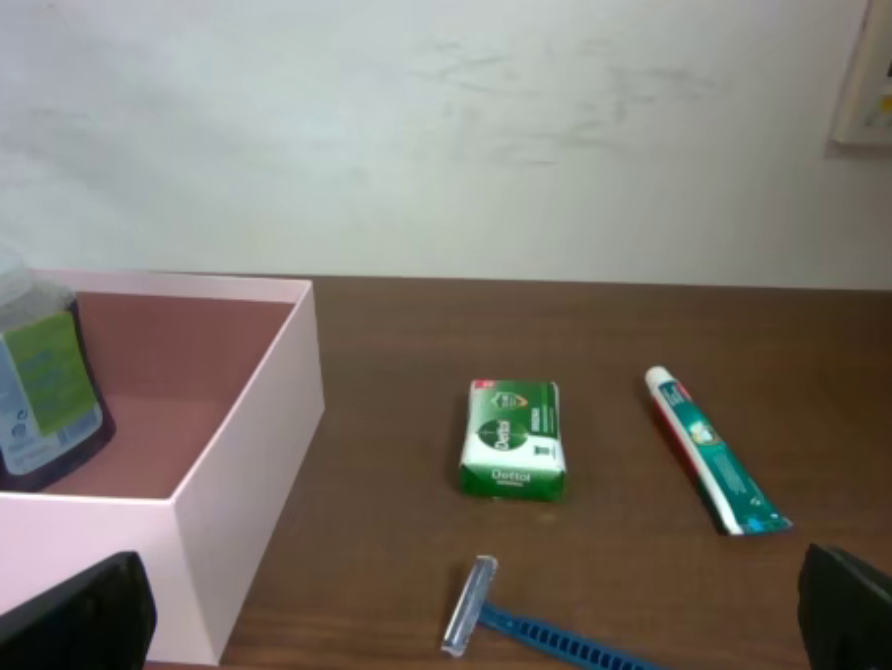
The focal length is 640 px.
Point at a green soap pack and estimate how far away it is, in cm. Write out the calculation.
Pixel: (510, 456)
Edges: (465, 440), (560, 440)
Size in the image = 560 - 465 = 95 px
Real size ≈ 5.3 cm
Depth = focal length * real size / size in the image = 640 * 5.3 / 95 = 35.7 cm
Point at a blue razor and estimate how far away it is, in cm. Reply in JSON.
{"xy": [568, 647], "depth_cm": 26.9}
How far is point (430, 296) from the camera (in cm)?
59.1
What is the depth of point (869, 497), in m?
0.366
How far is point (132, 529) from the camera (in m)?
0.219
